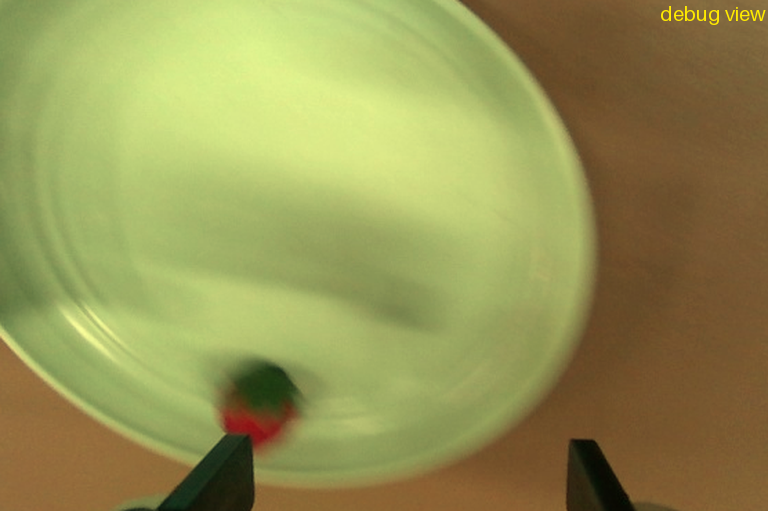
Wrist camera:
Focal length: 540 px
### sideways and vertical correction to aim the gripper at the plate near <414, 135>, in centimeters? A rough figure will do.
0 cm right and 10 cm up

